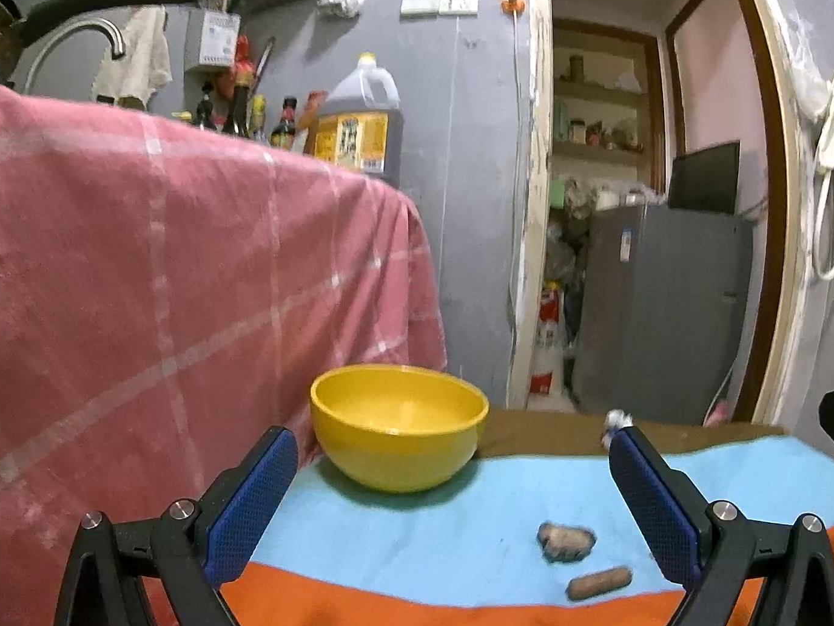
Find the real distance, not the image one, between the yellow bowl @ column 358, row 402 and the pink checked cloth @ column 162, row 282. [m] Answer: Just about 0.213 metres.
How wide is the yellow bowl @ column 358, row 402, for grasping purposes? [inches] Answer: Best guess: 4.5 inches.
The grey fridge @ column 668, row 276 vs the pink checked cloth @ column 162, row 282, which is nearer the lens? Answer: The nearer one is the pink checked cloth.
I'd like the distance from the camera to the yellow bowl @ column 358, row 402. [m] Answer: 0.319 metres.
